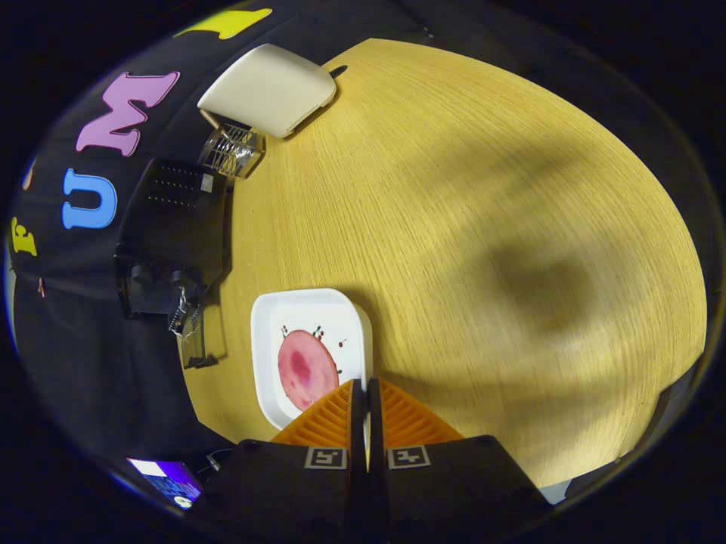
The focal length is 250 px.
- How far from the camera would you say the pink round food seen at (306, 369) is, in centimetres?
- Around 18.9 centimetres.
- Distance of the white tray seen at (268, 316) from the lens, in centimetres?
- Depth: 23.1 centimetres.
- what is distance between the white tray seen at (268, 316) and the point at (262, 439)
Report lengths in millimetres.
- The distance is about 251 millimetres.
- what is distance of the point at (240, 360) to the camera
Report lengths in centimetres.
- Somewhere near 31.2 centimetres.
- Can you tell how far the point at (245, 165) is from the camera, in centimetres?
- Close to 35.6 centimetres.
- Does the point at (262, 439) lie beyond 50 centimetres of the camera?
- no
